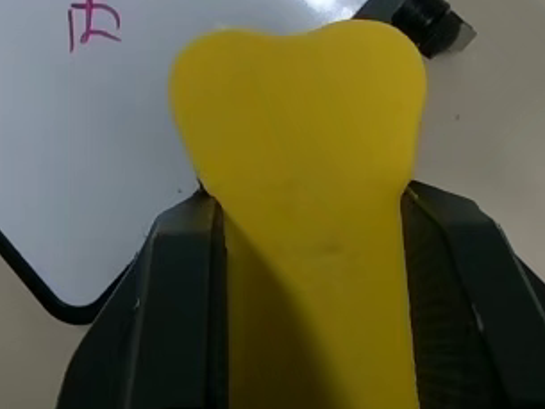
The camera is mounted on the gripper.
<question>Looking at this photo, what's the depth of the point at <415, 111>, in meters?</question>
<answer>Its depth is about 0.097 meters.</answer>
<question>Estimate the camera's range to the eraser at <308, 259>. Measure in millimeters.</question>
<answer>The depth is 95 millimeters.</answer>
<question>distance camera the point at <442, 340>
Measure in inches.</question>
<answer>About 3.2 inches from the camera.</answer>
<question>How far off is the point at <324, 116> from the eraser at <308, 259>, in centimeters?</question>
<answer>It's about 1.9 centimeters.</answer>
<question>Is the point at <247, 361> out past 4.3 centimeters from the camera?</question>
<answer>yes</answer>
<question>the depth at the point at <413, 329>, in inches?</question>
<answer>Roughly 3.7 inches.</answer>
